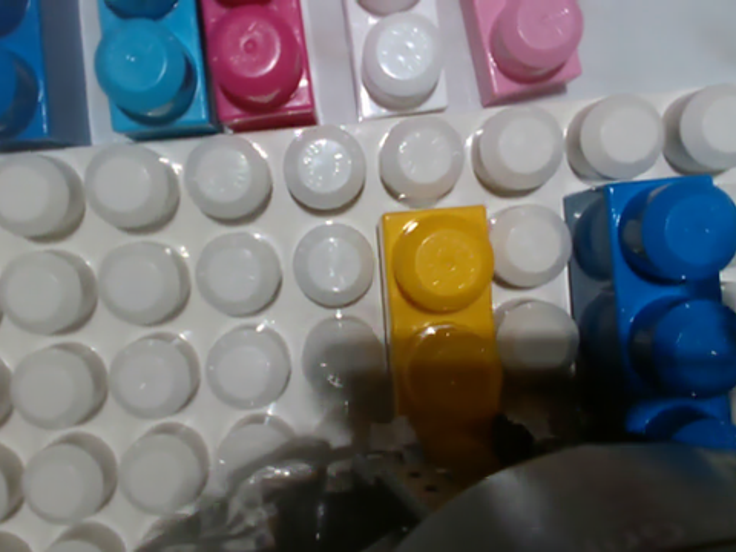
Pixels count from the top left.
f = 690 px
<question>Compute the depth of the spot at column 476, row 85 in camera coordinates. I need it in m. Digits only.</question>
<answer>0.259</answer>
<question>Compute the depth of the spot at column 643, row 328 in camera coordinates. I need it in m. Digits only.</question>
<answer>0.206</answer>
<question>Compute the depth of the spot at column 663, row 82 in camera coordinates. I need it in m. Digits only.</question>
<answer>0.262</answer>
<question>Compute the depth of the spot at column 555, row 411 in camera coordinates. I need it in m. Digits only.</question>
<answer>0.238</answer>
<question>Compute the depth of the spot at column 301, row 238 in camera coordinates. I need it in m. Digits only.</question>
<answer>0.233</answer>
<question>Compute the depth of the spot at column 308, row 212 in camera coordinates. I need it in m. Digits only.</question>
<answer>0.233</answer>
